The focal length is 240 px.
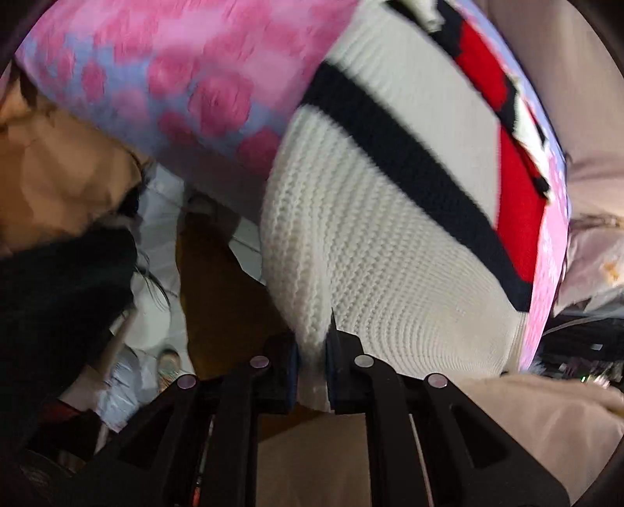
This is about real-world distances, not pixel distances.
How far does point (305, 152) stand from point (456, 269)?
13.9cm

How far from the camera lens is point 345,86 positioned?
106 millimetres

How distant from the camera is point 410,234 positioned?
0.134 m

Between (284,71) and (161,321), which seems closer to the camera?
(284,71)

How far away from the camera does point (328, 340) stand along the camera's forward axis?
0.297 feet

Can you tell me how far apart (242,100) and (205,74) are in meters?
0.027

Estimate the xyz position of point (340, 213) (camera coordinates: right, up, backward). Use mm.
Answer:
(14, 19, -114)

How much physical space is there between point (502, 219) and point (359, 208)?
22.5 cm

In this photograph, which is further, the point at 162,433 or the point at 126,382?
the point at 126,382

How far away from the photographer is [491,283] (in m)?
0.198

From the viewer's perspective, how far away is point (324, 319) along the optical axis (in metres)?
0.096

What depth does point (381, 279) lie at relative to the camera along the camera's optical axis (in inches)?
5.05

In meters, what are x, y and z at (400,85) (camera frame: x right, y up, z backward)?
(0.060, 0.113, -0.123)

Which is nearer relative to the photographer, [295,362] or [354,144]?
[295,362]

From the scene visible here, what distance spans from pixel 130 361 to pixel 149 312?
24.9 cm

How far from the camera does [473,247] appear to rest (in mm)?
171

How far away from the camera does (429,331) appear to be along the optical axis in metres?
0.153

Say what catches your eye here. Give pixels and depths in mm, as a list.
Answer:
- pink rose-patterned bedsheet (187, 78): 87 mm
- small knit sweater (390, 242): 128 mm
